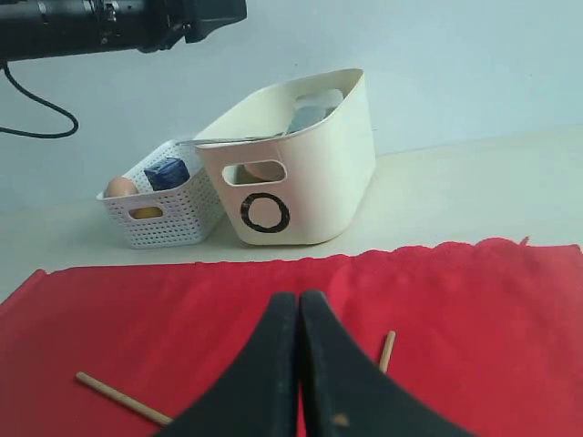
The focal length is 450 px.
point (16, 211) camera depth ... 36.4in.
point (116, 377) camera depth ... 16.3in.
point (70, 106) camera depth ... 31.2in.
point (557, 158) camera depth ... 22.0in.
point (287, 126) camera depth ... 27.2in.
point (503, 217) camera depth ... 19.1in.
